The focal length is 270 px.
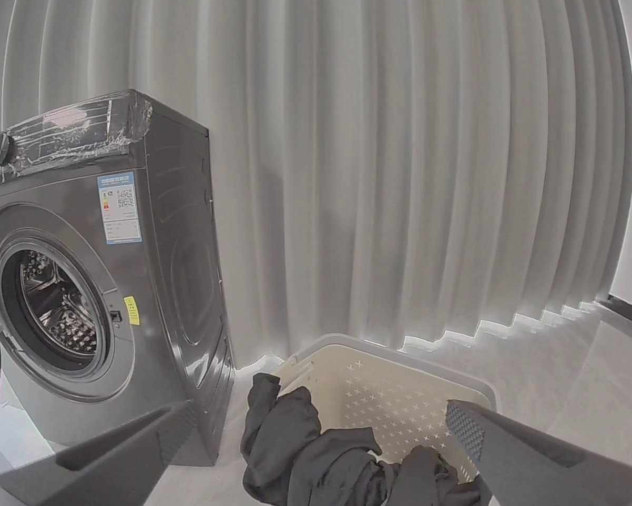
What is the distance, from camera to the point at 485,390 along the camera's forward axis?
0.397 meters

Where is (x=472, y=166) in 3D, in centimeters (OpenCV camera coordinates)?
(57.4, -32.4, 90.2)

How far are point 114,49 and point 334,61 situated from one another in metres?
0.723

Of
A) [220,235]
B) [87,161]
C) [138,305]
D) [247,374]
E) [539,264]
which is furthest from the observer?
[539,264]

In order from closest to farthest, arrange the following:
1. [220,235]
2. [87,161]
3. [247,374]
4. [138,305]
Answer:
[87,161] → [138,305] → [220,235] → [247,374]

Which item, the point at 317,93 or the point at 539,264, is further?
the point at 539,264

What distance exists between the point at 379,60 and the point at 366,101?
17.4 cm

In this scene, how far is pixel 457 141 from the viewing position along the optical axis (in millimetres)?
859

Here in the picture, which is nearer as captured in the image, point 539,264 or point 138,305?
point 138,305

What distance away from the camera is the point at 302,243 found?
0.900m

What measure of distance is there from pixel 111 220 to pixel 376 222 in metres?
0.786

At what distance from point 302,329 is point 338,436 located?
2.067 ft

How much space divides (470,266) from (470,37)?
0.877m

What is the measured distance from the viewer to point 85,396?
46.8cm

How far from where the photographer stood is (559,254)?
104.0cm

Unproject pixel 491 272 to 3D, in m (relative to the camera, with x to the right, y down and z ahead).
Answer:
(0.756, 0.077, 1.052)

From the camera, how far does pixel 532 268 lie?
3.545 ft

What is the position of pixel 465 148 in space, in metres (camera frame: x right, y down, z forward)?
(0.520, -0.373, 0.855)

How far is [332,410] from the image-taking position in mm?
617

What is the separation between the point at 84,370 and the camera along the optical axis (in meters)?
0.453

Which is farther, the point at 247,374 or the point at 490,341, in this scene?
the point at 490,341

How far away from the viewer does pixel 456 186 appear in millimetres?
892

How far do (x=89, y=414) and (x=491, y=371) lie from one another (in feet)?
4.267
